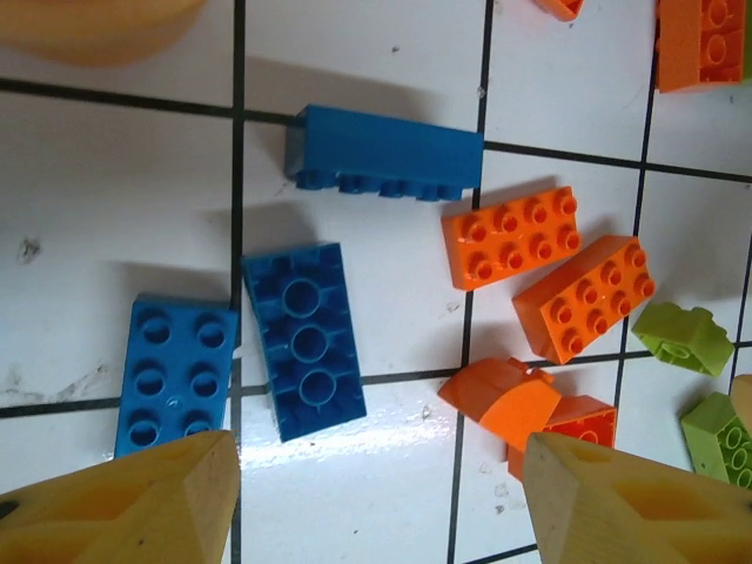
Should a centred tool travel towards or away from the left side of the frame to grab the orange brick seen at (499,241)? away from
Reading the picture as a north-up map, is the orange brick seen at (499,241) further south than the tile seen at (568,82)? yes
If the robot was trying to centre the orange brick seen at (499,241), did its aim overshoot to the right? no
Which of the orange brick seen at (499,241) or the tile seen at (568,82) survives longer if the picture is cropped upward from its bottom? the tile
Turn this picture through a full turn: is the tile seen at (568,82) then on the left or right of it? right
